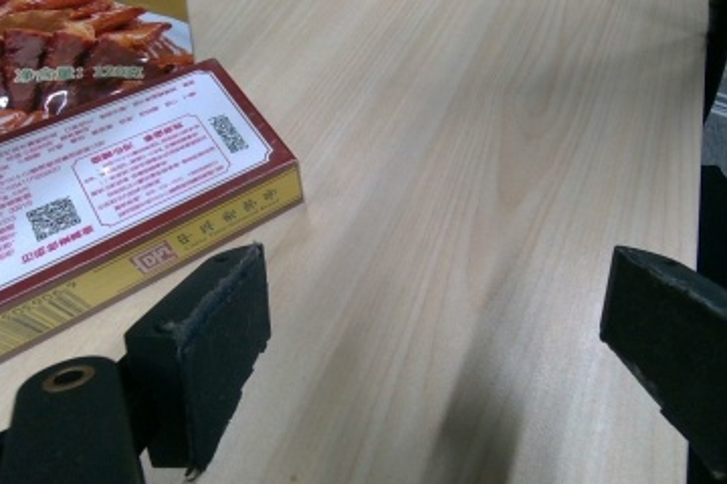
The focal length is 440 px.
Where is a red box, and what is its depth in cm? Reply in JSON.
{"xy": [110, 202], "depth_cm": 12.5}
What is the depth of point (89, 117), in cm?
13.9
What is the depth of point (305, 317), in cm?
13.6
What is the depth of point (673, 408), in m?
0.075
